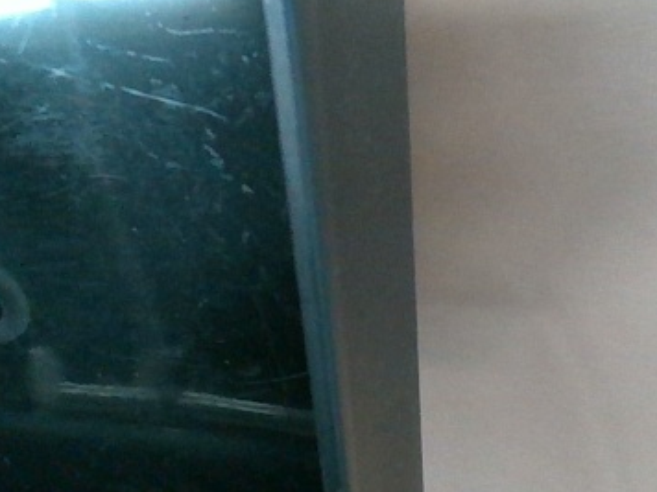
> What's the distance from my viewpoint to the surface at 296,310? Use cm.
About 22.2 cm.
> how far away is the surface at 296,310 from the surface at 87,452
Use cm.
Straight line: 10.6 cm.
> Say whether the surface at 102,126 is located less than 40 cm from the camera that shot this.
Yes.
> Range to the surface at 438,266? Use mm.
Approximately 280 mm.
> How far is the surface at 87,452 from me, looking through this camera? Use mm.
It's 267 mm away.
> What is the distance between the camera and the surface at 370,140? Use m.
Its depth is about 0.131 m.
